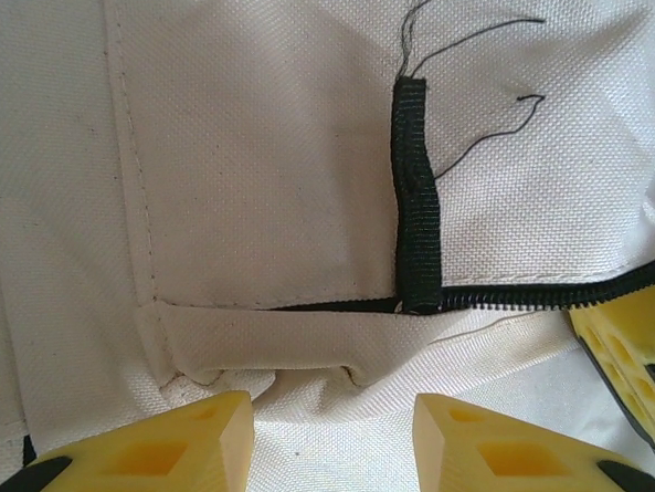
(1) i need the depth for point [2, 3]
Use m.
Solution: Approximately 0.091 m.
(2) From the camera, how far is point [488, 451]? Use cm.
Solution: Approximately 7.0 cm.
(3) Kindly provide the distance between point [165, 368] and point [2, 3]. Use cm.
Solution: Approximately 8.4 cm.
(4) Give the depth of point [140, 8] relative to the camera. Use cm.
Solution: Approximately 9.5 cm.
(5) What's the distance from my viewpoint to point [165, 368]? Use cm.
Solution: Approximately 10.0 cm.
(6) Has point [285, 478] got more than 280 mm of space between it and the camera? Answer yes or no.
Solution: No.
